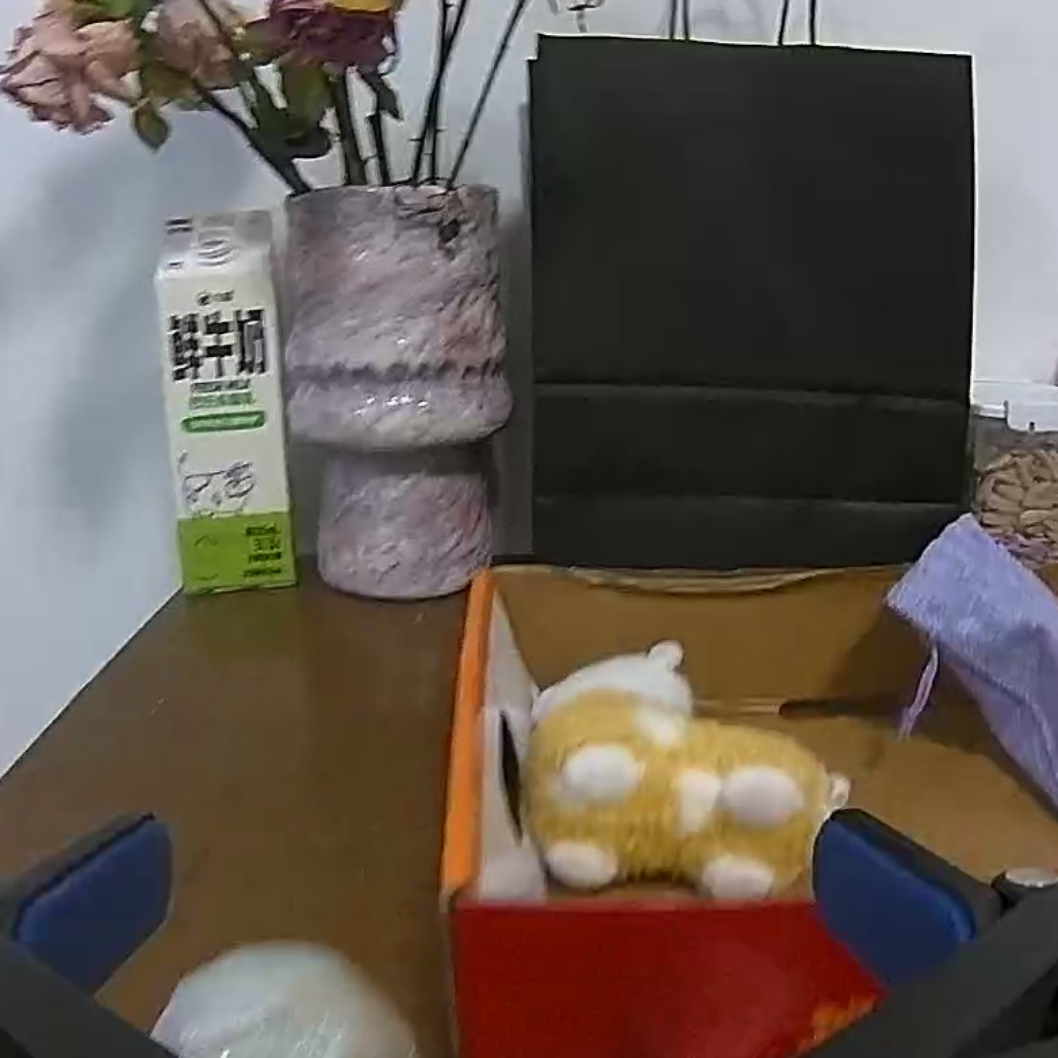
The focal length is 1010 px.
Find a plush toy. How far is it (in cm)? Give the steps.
Pixel: (633, 790)
Edges: (527, 758), (846, 780)
Size in the image = √((846 - 527)² + (780 - 758)²) = 320 px
True size ≈ 10.6 cm
Depth = focal length · true size / size in the image = 1010 · 10.6 / 320 = 33.5 cm
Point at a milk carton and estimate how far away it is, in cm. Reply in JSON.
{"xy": [213, 296], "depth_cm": 57.0}
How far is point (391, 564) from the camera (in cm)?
59.7
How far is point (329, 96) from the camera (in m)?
0.50
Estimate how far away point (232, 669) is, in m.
0.51
